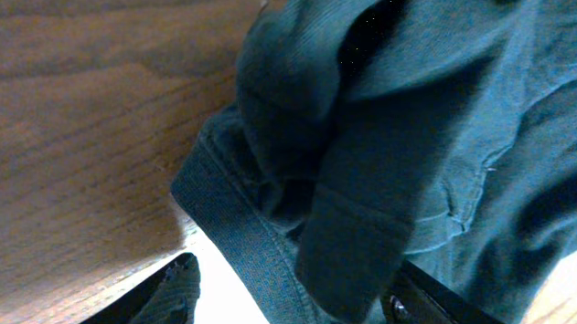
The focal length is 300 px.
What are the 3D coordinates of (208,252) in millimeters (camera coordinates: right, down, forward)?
(-30, 33, 110)

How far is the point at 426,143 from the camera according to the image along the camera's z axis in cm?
7.3

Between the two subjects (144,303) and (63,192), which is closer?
(144,303)

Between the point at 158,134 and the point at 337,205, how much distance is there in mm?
61

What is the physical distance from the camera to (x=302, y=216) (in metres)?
0.095

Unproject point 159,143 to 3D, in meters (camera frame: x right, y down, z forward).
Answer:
(-0.042, -0.006, 0.096)

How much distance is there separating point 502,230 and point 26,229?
188mm

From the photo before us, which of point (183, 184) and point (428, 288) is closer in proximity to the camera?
point (428, 288)

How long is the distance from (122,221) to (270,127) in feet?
0.195

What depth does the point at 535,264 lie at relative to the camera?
137mm

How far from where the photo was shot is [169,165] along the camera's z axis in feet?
0.325

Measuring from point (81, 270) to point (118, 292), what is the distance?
0.014 metres

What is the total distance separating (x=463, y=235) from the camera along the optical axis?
136 mm

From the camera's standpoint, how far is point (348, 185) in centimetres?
7.8

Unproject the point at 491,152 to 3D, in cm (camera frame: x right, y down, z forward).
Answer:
(9.0, -0.4, 13.0)

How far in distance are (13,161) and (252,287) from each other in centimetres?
8.5

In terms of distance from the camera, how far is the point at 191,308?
0.090 meters

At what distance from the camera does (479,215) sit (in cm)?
13.7

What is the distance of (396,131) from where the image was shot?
7.6 cm

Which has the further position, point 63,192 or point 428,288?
point 63,192
